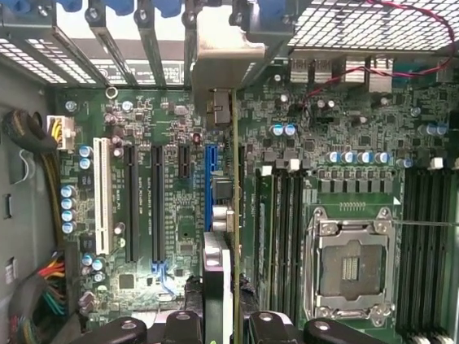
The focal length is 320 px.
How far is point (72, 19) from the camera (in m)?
0.134
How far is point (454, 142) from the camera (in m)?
0.261
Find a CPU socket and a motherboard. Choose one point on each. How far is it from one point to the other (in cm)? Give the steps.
CPU socket: pixel (348, 266), depth ≈ 26.2 cm
Motherboard: pixel (345, 165), depth ≈ 25.6 cm
Difference in the image plane ≈ 8.3 cm
Depth difference = 26.2 - 25.6 = 0.6 cm
Straight-line distance = √(difference in the image plane² + depth difference²) = √(8.3² + 0.6²) = 8.3 cm
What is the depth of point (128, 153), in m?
0.235
